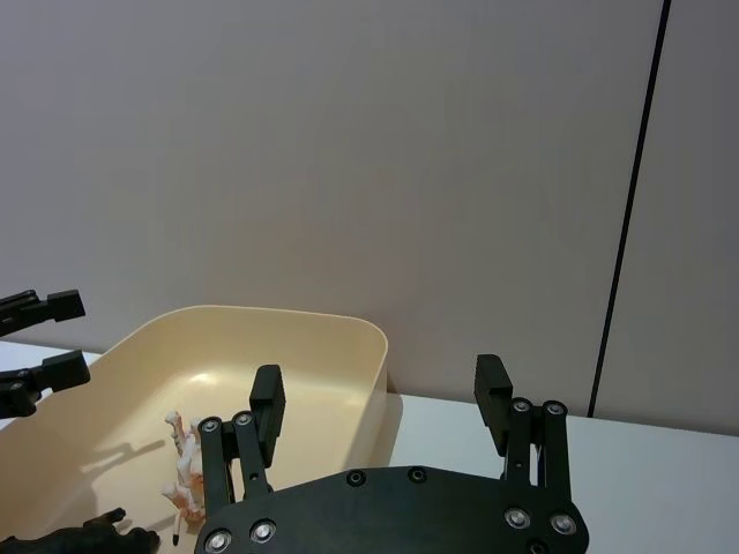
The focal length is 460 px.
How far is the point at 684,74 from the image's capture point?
0.889 ft

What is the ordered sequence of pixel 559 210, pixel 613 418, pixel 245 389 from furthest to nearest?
pixel 245 389 > pixel 613 418 > pixel 559 210

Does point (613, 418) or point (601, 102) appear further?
point (613, 418)

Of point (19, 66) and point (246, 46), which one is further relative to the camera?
point (19, 66)

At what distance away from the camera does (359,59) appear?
1.036 ft

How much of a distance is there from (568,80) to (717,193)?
0.124m

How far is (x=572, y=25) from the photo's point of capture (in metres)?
0.275

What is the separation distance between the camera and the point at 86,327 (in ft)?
1.778

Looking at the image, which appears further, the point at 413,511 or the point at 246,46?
the point at 246,46

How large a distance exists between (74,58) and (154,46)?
0.261 ft

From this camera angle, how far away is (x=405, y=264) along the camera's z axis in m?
0.386

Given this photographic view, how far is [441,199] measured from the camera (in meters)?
0.349

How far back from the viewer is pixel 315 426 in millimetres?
415

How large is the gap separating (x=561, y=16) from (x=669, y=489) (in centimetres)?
34.3

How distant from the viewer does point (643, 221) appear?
318mm

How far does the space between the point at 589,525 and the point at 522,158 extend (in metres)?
0.266

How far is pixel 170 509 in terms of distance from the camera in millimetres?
351

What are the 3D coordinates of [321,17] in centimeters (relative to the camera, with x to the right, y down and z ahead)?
(-3.2, -17.8, 30.9)

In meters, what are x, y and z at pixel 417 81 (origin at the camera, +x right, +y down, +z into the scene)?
(0.034, -0.135, 0.313)

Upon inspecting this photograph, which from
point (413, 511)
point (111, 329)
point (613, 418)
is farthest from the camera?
point (111, 329)

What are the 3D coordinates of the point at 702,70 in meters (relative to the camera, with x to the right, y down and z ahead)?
(0.199, -0.123, 0.268)

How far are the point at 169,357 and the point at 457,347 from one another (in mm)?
288

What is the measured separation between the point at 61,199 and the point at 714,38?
1.780ft
